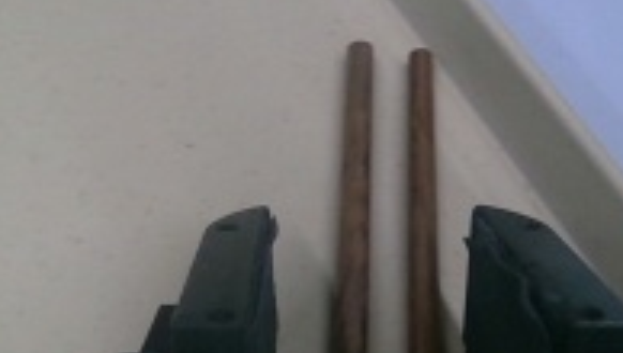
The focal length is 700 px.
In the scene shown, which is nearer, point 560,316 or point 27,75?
point 560,316

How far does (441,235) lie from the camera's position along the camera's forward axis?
119 millimetres

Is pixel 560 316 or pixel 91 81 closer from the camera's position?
pixel 560 316

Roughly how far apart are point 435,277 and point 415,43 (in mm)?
46

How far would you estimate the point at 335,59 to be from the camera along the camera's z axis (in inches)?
5.22

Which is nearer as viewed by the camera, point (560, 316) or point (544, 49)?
point (560, 316)

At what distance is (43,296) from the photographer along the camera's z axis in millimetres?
111

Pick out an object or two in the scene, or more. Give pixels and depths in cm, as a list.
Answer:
- chopsticks (354, 319): 11.1 cm

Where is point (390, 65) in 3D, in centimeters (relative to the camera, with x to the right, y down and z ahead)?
(1.5, -2.1, 13.2)

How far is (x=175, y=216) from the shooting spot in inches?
4.64

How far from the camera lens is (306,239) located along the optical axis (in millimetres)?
117

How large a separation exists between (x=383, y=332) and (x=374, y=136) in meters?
0.04

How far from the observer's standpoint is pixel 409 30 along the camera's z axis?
135 mm

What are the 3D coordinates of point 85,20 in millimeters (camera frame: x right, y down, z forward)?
(-43, -29, 133)

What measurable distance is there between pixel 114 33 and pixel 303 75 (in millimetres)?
36

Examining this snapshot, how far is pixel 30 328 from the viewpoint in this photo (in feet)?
0.36

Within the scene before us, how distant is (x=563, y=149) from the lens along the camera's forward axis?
0.12 meters

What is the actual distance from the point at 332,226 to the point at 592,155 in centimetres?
4.4
